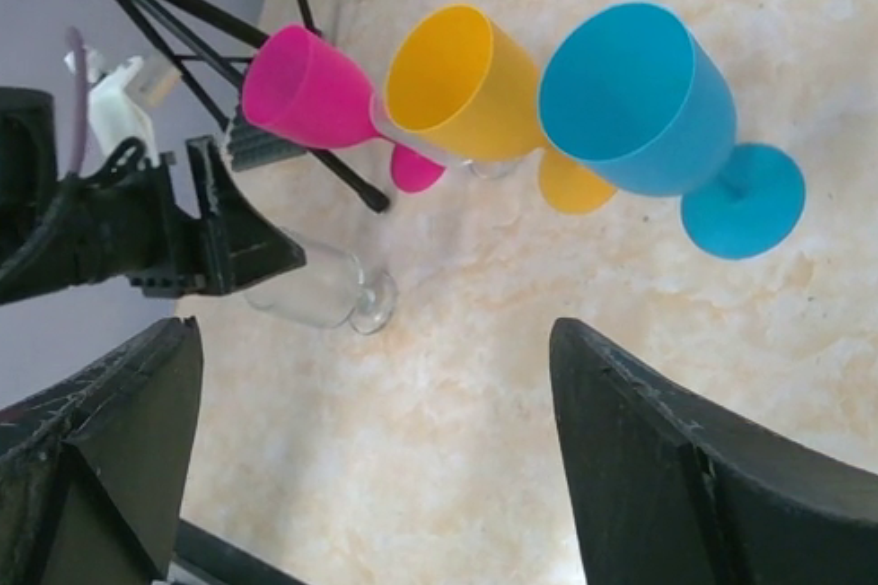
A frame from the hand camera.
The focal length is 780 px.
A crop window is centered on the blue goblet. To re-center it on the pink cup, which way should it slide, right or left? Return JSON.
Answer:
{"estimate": "left"}
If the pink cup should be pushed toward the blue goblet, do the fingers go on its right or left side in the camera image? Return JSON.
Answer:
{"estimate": "left"}
